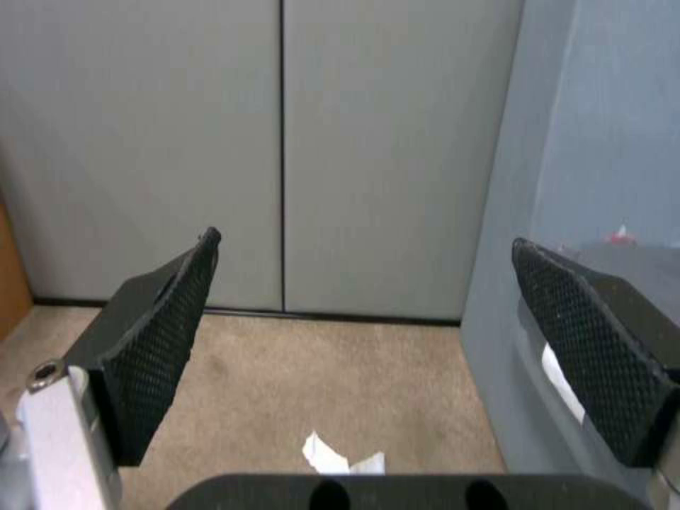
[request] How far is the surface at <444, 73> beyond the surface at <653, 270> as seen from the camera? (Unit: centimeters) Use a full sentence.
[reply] Relative to the surface at <653, 270>, the surface at <444, 73> is further back by 21.5 centimetres.
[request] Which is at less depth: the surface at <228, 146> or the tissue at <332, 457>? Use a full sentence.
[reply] Depth-wise, of the surface at <228, 146> and the tissue at <332, 457>, the nearer is the tissue at <332, 457>.
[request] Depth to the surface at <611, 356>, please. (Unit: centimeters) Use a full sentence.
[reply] The surface at <611, 356> has a depth from the camera of 8.0 centimetres.
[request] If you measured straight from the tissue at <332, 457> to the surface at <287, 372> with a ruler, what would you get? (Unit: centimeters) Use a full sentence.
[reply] The distance separating the tissue at <332, 457> and the surface at <287, 372> is roughly 17.3 centimetres.
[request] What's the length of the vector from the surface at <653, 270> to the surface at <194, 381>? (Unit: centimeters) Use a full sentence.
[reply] The 3D distance between the surface at <653, 270> and the surface at <194, 381> comes to 70.3 centimetres.
